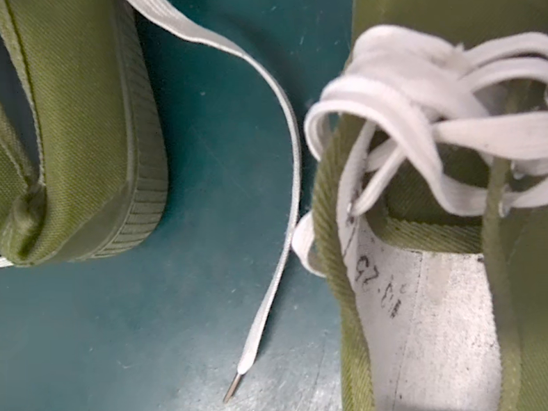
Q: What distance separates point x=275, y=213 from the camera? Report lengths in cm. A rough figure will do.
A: 22 centimeters
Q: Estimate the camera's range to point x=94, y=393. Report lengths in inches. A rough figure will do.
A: 10 inches
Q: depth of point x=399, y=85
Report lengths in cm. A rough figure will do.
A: 10 centimeters
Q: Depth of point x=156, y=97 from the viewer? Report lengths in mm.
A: 240 millimeters
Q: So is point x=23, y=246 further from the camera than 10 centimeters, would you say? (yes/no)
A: yes
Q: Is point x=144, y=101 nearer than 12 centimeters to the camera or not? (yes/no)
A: no
